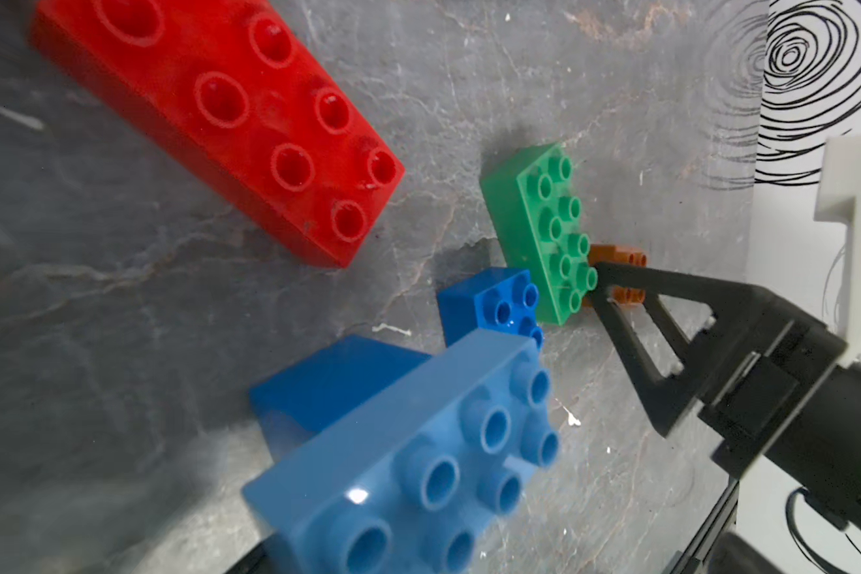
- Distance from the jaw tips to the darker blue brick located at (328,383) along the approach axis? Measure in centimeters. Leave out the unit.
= 2.5
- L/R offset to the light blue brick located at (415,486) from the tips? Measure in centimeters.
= left: 1.4
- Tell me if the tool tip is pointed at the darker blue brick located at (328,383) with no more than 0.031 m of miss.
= Nope.
